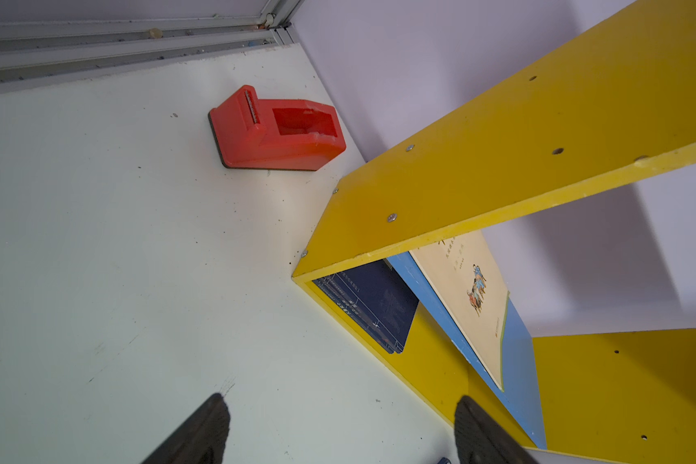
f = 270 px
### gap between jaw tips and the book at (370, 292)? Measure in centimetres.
29.6

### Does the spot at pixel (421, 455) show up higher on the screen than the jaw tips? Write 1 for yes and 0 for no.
0

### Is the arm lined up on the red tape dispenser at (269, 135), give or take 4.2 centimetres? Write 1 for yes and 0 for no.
0

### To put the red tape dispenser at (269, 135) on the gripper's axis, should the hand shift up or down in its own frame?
up

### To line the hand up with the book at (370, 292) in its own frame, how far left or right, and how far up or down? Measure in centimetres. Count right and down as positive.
[4.3, 13.8]

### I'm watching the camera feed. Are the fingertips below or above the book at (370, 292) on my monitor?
below

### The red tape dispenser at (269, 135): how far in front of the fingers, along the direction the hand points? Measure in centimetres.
26.0

